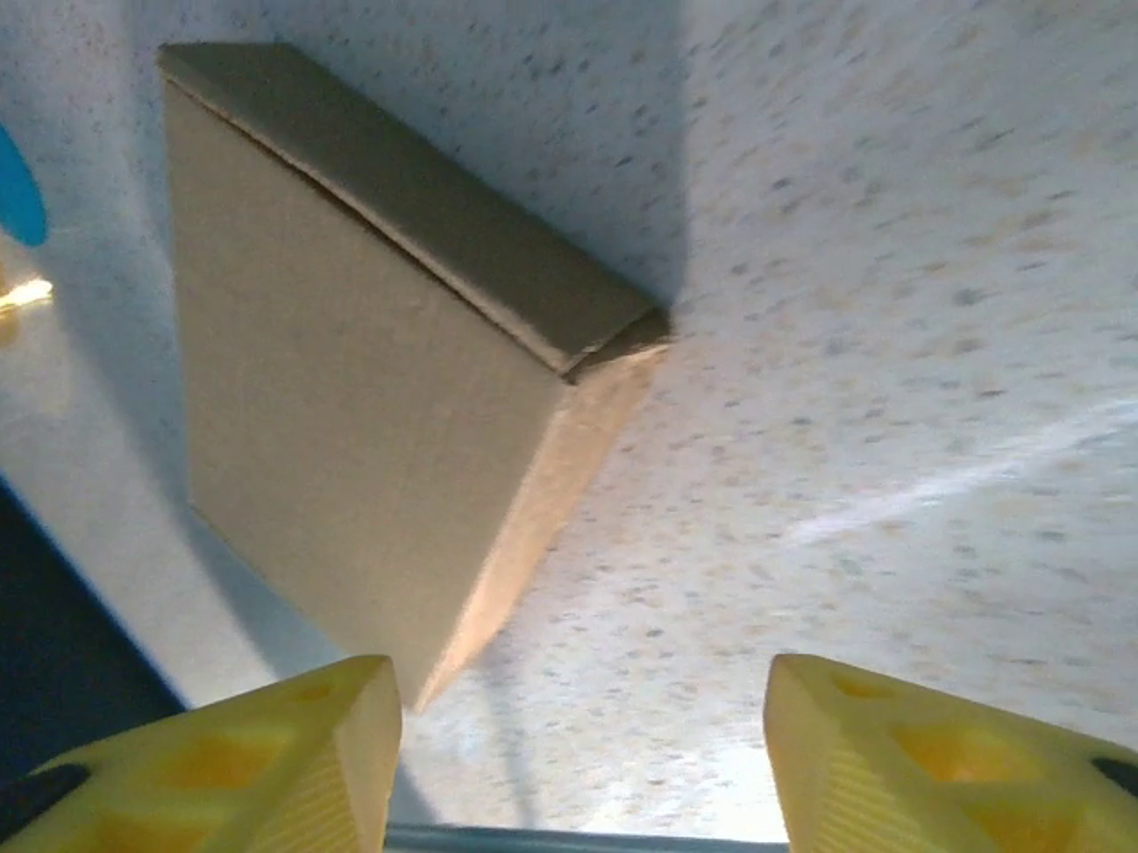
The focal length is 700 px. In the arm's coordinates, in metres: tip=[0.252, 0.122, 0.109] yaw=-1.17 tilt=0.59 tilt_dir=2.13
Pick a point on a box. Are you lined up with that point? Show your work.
Box: pixel (416, 372)
Where the gripper would land: (816, 390)
Error right in the picture ≈ -0.088 m
Error up in the picture ≈ -0.001 m
Picture right, in the arm's axes = (cos(yaw), sin(yaw)) = (cos(-1.17), sin(-1.17)) = (0.390, -0.921)
Picture up, in the arm's axes = (-sin(yaw), cos(yaw)) = (0.921, 0.390)
Move = error right × picture right + error up × picture up = -0.088 × (0.390, -0.921) + (-0.001) × (0.921, 0.390) = (-0.035, 0.081) m
New position = tip + move = (0.252, 0.122) + (-0.035, 0.081) = (0.217, 0.203) m
Length of the move = √((-0.035)² + 0.081²) = 0.088 m
Lined up (within 0.02 m)? 0.088 ≥ 0.02, so no
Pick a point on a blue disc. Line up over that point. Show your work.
Blue disc: pixel (22, 205)
Where the gripper would land: (816, 390)
Error right in the picture ≈ -0.400 m
Error up in the picture ≈ 0.000 m
Picture right, in the arm's axes = (cos(yaw), sin(yaw)) = (cos(-1.17), sin(-1.17)) = (0.390, -0.921)
Picture up, in the arm's axes = (-sin(yaw), cos(yaw)) = (0.921, 0.390)
Move = error right × picture right + error up × picture up = -0.400 × (0.390, -0.921) + 0.000 × (0.921, 0.390) = (-0.156, 0.368) m
New position = tip + move = (0.252, 0.122) + (-0.156, 0.368) = (0.096, 0.490) m
Length of the move = √((-0.156)² + 0.368²) = 0.400 m
Lined up to begin with (within 0.02 m)? 0.400 ≥ 0.02, so no
